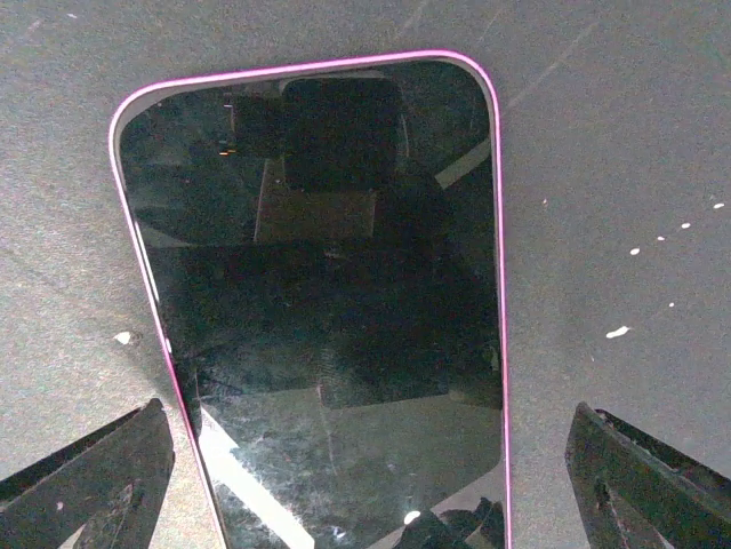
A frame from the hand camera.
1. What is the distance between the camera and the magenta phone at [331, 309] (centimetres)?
9.8
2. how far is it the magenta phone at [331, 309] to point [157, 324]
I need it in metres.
0.038
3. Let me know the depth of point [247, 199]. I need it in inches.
3.5
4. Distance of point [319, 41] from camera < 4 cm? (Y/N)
N
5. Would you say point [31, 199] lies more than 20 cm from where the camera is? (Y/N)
N
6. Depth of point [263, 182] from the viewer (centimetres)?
8.9
